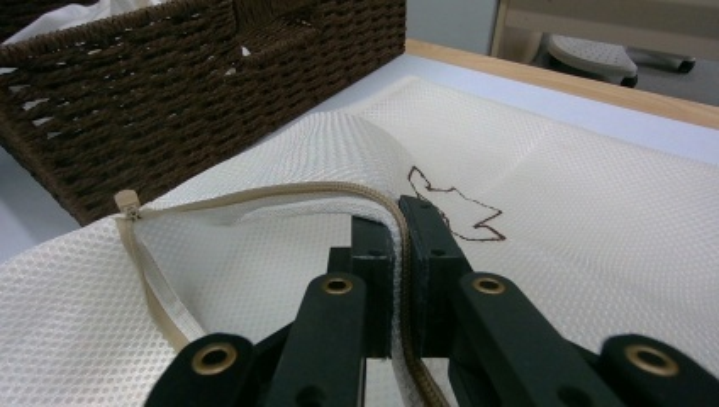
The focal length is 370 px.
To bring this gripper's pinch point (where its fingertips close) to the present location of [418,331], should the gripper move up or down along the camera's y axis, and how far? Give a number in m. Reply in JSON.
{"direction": "down", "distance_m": 0.022}

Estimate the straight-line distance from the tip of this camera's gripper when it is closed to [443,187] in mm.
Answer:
156

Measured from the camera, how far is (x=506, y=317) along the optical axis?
0.201 feet

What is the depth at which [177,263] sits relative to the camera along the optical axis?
7.40 inches

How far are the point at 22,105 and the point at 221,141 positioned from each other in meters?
0.120

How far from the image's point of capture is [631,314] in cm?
18.1

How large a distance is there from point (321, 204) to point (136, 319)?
113mm

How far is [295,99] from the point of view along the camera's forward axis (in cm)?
33.4

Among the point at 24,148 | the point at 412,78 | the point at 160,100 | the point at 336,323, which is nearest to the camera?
the point at 336,323

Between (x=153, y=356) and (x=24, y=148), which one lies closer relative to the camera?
(x=153, y=356)

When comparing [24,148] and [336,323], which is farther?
[24,148]

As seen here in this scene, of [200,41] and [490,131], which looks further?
[490,131]

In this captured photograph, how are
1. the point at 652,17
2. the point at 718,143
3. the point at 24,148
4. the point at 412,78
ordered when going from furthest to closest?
the point at 652,17 > the point at 412,78 > the point at 718,143 > the point at 24,148

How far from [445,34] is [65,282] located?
4.967ft

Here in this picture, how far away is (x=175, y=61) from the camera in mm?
239

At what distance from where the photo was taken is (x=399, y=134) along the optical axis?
0.309 m

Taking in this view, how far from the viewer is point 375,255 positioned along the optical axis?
8.0 centimetres

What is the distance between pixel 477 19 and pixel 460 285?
148.4cm

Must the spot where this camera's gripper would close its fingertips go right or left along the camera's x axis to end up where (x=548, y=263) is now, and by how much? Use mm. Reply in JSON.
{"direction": "right", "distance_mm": 98}

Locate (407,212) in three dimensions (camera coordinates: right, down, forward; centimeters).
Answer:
(1.4, 0.3, 10.3)

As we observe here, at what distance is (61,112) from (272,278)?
14.9 centimetres

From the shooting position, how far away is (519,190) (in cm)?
25.2

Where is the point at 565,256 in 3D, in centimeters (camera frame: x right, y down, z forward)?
(11.8, 3.1, 20.9)

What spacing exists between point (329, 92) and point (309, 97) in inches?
1.09

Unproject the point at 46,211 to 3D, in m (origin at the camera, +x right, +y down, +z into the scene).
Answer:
(-0.226, 0.006, 0.265)

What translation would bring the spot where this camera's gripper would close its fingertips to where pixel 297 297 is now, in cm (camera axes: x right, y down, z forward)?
(-4.2, 4.5, 8.7)

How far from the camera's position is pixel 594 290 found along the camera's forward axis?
19.2 centimetres
